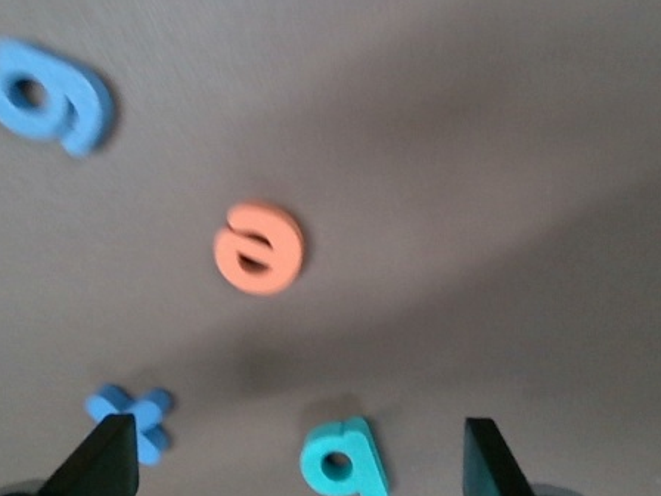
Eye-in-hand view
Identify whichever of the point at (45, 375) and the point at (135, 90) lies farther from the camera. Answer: Probably the point at (45, 375).
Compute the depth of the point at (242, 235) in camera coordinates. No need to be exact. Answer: 167mm or so.
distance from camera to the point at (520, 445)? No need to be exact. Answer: Somewhere near 191mm.
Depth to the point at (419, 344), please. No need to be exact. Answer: I'd estimate 182mm.
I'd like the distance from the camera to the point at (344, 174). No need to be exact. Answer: Depth: 166mm.
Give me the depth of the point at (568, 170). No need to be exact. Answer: Roughly 162mm from the viewpoint.
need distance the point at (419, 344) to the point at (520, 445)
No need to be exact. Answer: Estimated: 50mm.
